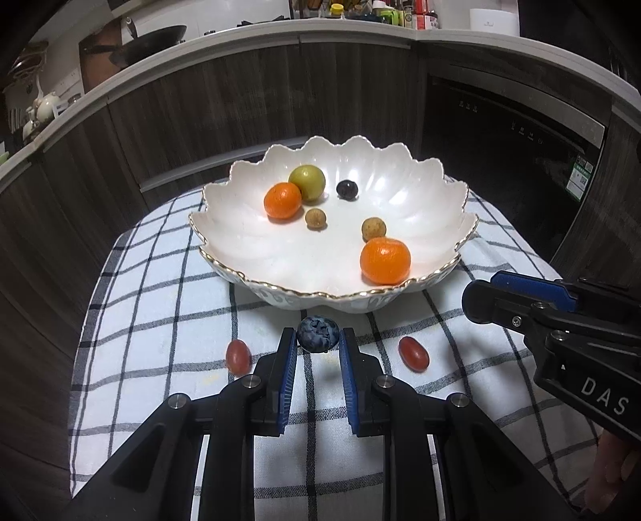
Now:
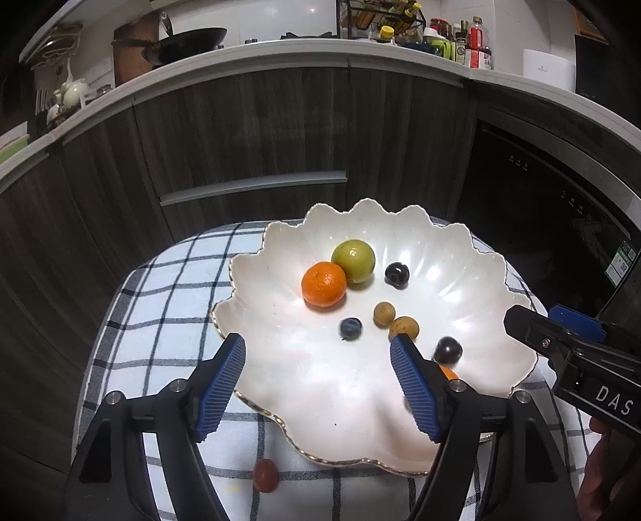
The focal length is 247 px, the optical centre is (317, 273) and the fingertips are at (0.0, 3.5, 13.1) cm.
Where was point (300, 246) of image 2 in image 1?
[261, 178]
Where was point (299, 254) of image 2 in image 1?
[261, 183]
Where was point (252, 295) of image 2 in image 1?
[224, 215]
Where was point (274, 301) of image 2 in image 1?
[243, 221]
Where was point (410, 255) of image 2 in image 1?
[357, 173]
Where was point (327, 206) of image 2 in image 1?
[282, 146]
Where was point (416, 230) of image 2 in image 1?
[362, 154]
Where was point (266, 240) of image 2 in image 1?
[232, 175]
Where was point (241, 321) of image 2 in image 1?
[217, 230]
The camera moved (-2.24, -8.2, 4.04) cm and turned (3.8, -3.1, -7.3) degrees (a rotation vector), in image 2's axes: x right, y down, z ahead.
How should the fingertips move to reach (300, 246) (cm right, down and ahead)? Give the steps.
Match in image 1: (261, 178)
Lens distortion: too large to triangulate
Depth by eye ≈ 27.6 cm
Right of the camera = (x - centre x) · depth / focal length = (300 - 317) · 27.6 / 247 = -1.9 cm
Down from the camera = (y - centre y) · depth / focal length = (246 - 273) · 27.6 / 247 = -3.0 cm
Offset = (right, down, depth) - fingertips = (-1.9, -3.0, 27.6) - (0.0, 3.5, 13.1) = (-1.9, -6.5, 14.5) cm
Would closing now pinch that exact spot? no
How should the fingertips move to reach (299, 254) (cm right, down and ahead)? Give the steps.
Match in image 1: (261, 183)
Lens distortion: too large to triangulate
Depth by eye ≈ 27.5 cm
Right of the camera = (x - centre x) · depth / focal length = (299 - 317) · 27.5 / 247 = -2.0 cm
Down from the camera = (y - centre y) · depth / focal length = (254 - 273) · 27.5 / 247 = -2.1 cm
Offset = (right, down, depth) - fingertips = (-2.0, -2.1, 27.5) - (0.0, 3.5, 13.1) = (-2.0, -5.6, 14.4) cm
Would closing now pinch that exact spot? no
